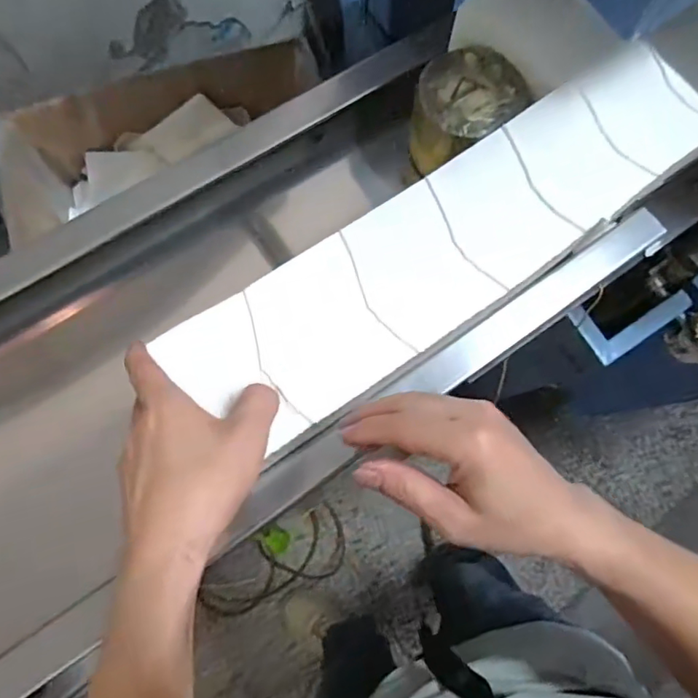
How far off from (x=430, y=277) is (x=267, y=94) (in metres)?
0.538

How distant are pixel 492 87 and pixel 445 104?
0.152 ft

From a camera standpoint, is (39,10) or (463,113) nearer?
(463,113)

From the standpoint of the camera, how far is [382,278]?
403 millimetres

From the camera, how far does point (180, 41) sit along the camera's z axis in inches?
49.44

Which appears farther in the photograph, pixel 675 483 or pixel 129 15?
pixel 675 483

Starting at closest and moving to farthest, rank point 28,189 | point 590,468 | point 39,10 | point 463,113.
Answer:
point 463,113 → point 28,189 → point 39,10 → point 590,468

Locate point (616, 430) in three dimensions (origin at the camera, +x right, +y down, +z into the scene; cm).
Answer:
(71.0, 21.0, 141.6)

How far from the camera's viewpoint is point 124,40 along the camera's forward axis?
46.55 inches

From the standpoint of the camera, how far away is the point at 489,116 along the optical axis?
44.4cm

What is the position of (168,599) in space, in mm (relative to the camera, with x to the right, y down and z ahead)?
(-87, 121, 291)

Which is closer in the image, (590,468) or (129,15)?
(129,15)

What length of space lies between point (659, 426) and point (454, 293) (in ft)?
4.233

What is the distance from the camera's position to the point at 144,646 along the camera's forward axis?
28.6 cm

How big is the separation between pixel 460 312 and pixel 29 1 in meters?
1.107

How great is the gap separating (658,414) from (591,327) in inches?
36.96

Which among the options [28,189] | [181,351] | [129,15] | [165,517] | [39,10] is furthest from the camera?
[129,15]

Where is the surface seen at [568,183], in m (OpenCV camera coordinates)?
(0.176, -0.132, 0.411)

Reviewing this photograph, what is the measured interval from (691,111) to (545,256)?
0.192 metres

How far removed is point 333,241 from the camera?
1.344 ft

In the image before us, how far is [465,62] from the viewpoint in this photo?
452mm

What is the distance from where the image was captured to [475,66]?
1.488 ft

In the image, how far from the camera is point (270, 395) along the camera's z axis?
1.184 ft
